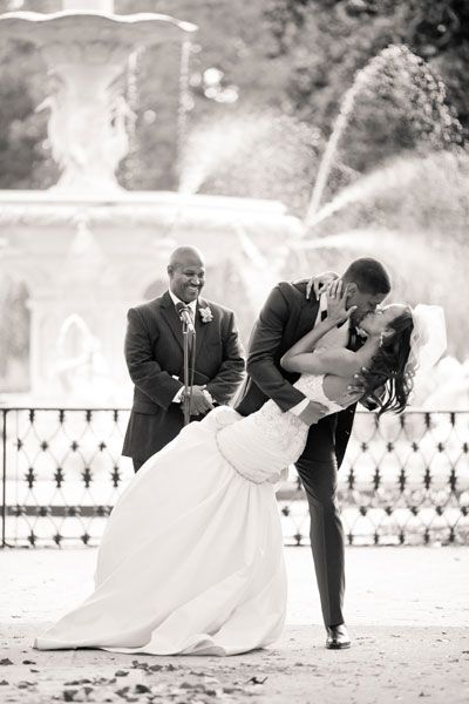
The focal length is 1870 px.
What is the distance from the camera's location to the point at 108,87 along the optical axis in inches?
844

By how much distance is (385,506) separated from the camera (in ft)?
49.9

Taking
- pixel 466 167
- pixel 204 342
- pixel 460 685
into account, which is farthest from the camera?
pixel 466 167

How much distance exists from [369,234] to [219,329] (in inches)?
893

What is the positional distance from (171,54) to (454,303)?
989cm

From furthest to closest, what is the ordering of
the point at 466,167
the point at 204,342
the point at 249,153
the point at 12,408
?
1. the point at 249,153
2. the point at 466,167
3. the point at 12,408
4. the point at 204,342

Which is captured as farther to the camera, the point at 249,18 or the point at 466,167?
the point at 249,18

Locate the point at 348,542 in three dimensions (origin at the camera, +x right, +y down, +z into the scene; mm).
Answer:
(829, 1382, 13555)

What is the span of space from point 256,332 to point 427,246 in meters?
24.4

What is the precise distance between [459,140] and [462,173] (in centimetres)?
110

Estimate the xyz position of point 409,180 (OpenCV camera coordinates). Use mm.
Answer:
(3101, -3039, 33062)

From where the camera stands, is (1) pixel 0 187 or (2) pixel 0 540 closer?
(2) pixel 0 540

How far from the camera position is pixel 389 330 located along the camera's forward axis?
8.52 meters

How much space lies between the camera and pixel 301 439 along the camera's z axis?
8.71 m

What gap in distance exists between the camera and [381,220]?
3344 cm

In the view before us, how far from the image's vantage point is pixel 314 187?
109ft

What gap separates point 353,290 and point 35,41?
13306 mm

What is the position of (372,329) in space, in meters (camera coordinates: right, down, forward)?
(0.63, -0.10, 8.56)

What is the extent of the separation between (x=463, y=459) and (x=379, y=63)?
12.7 meters

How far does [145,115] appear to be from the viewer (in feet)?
136

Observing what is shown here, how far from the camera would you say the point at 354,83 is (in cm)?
3222

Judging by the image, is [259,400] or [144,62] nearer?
[259,400]

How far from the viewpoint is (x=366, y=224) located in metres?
33.2
